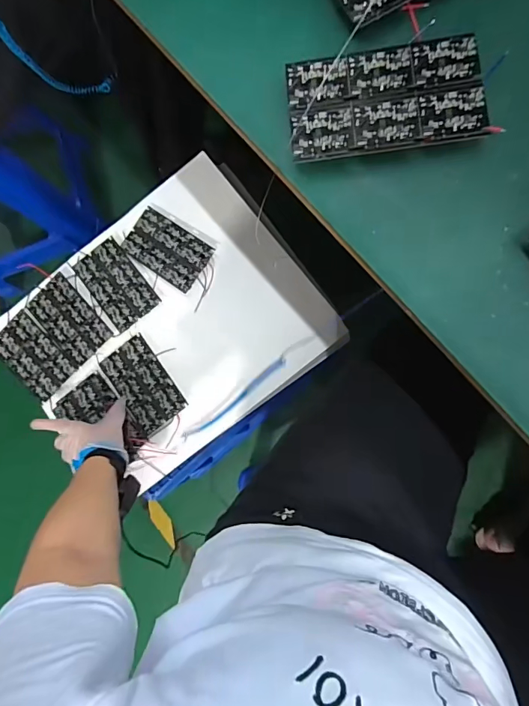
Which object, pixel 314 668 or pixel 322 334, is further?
pixel 322 334

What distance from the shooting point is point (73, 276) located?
75.6 centimetres

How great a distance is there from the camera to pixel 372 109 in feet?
1.13

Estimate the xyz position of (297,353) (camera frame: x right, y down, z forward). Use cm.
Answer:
(5.3, 0.1, 69.5)

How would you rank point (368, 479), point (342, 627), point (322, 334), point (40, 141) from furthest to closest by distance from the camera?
point (40, 141) → point (322, 334) → point (368, 479) → point (342, 627)

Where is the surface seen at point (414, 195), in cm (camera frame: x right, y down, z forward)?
(12.5, -13.2, 35.4)

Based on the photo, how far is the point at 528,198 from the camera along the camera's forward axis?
0.33 meters

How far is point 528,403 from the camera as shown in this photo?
1.091 feet

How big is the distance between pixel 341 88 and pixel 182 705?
0.42 metres

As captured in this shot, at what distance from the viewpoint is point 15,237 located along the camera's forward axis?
1.26m

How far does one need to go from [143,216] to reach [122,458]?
1.365 ft

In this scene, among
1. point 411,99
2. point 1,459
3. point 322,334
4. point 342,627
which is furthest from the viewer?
point 1,459

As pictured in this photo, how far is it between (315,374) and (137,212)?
16.92 inches

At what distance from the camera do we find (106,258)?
2.450 feet

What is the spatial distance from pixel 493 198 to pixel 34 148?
0.93m

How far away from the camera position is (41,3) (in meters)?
0.64

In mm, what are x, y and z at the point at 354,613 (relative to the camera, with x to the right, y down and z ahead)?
(69, 200, 325)

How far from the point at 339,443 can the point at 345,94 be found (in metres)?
0.37

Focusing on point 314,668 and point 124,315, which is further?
point 124,315

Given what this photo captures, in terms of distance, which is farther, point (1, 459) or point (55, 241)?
point (1, 459)

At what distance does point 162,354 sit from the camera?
0.73 metres

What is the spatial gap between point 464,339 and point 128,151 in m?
1.02

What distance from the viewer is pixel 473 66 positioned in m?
0.34
